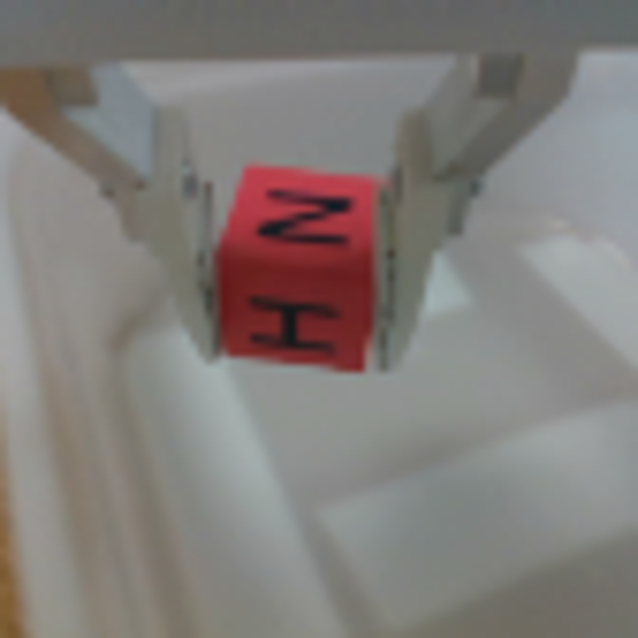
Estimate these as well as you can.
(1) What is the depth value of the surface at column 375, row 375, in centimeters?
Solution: around 32 centimeters
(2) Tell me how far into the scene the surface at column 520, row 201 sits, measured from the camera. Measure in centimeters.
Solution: around 39 centimeters
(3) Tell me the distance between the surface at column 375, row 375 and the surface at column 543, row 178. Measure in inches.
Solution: around 6 inches
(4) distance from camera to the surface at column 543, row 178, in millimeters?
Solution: around 390 millimeters
